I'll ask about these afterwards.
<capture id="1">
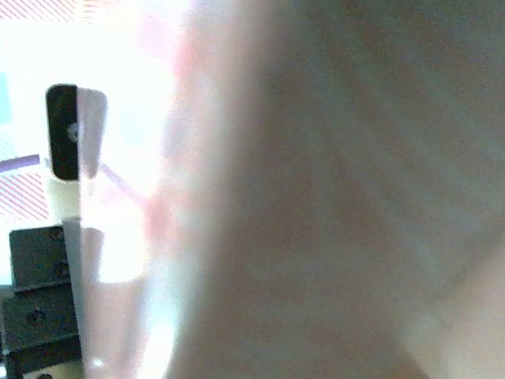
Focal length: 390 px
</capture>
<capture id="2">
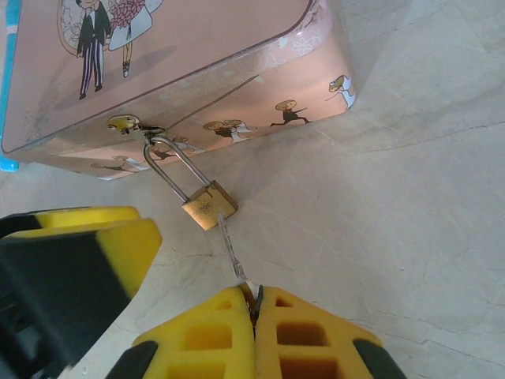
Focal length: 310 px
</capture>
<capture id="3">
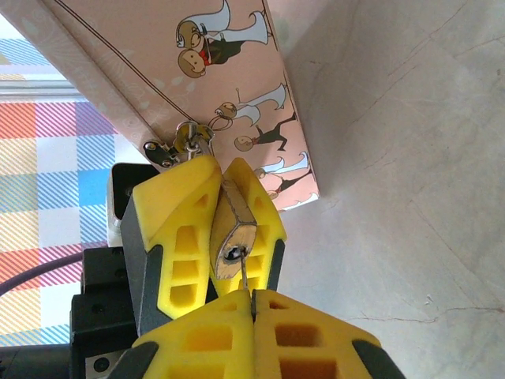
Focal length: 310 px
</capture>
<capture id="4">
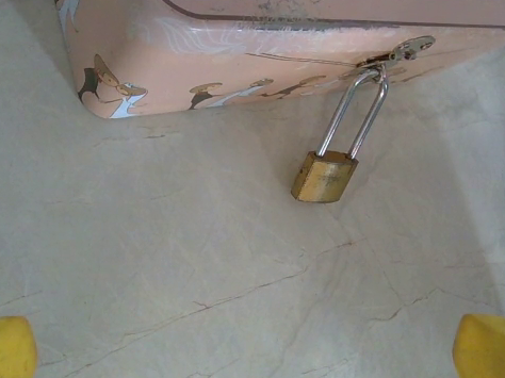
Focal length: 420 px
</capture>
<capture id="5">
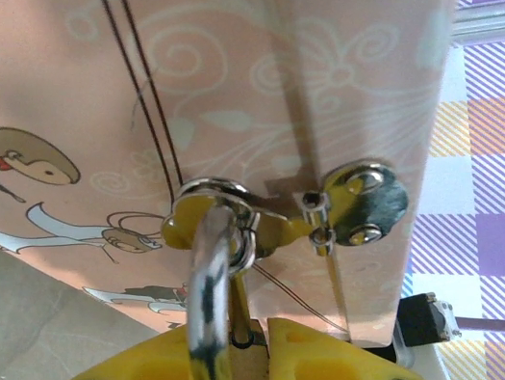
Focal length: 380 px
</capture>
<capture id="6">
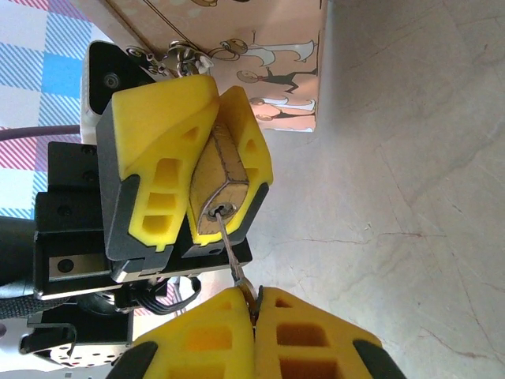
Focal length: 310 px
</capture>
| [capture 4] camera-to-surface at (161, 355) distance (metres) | 0.174 |
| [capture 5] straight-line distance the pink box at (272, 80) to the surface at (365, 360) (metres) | 0.054 |
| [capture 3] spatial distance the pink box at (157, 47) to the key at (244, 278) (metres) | 0.098 |
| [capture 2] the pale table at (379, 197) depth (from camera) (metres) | 0.177 |
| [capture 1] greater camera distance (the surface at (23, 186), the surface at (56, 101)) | surface at (23, 186) |
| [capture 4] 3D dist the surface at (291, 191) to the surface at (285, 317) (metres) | 0.065 |
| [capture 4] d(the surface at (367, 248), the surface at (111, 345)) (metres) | 0.154 |
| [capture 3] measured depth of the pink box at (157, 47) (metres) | 0.125 |
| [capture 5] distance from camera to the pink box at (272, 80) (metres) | 0.048 |
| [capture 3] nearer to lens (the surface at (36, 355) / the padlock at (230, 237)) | padlock at (230, 237) |
